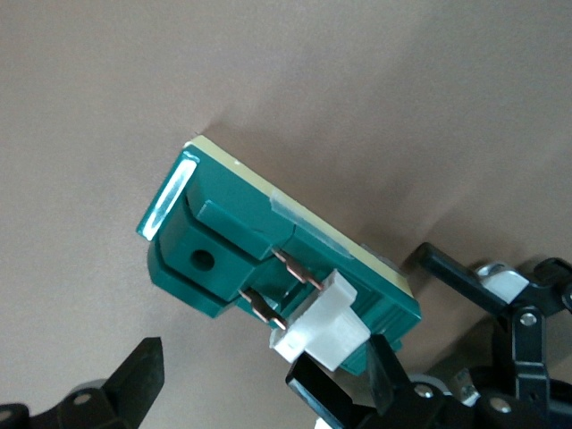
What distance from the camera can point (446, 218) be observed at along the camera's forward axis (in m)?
0.157

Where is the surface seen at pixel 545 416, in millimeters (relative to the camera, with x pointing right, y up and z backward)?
(107, -83, -143)

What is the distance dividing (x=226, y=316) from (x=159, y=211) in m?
0.077

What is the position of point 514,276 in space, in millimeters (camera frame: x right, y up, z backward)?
(99, -26, -149)

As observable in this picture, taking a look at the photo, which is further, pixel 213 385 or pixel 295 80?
pixel 213 385

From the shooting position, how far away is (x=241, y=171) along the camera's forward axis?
0.146 metres

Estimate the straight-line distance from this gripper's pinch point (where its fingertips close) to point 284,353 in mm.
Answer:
31

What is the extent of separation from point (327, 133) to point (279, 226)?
47mm

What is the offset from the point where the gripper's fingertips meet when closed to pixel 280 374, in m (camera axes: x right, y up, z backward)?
(0.006, -0.032, -0.036)

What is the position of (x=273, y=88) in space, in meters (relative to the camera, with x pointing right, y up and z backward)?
(-0.006, 0.052, -0.140)

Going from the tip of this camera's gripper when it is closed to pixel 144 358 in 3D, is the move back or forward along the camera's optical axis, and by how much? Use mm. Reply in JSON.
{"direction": "back", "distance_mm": 34}

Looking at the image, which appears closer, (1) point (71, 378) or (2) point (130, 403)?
(2) point (130, 403)

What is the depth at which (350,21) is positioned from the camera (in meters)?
0.130

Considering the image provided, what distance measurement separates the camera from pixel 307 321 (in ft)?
0.425

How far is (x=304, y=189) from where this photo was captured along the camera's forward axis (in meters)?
0.156

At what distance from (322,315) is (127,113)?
0.117 metres

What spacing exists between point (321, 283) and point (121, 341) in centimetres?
13.6

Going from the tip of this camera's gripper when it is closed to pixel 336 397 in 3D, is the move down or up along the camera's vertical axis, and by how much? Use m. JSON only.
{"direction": "down", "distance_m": 0.028}

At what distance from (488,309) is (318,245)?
88 mm

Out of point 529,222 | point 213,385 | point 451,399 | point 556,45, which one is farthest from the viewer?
point 213,385

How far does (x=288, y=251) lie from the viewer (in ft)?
0.436

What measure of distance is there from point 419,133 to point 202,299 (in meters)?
0.109

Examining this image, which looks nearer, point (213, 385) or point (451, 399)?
point (451, 399)

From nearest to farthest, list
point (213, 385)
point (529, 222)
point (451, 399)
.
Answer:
point (451, 399), point (529, 222), point (213, 385)

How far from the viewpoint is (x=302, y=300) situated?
0.445 feet

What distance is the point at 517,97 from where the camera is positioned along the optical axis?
0.136 meters

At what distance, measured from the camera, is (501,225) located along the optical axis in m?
0.157
